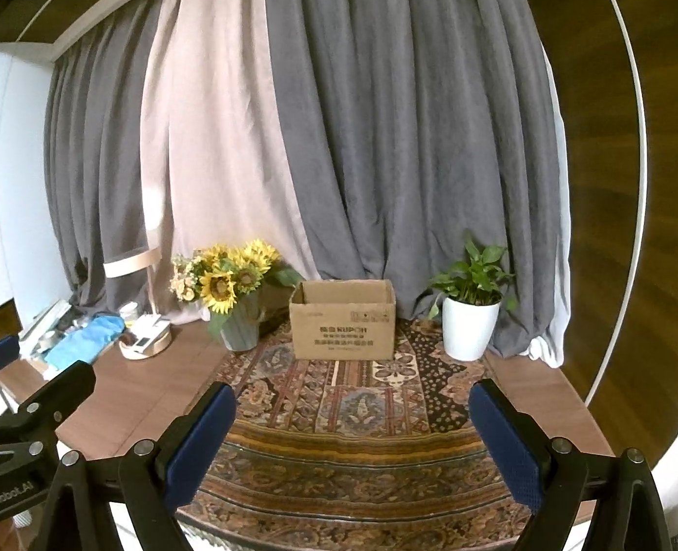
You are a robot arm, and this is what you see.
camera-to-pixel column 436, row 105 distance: 625 mm
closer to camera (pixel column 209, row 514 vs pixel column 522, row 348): Pixel column 209, row 514
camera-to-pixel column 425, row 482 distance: 359 mm
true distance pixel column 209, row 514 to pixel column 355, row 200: 712 mm
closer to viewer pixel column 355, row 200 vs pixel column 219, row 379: Pixel column 219, row 379
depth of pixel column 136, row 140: 732 mm
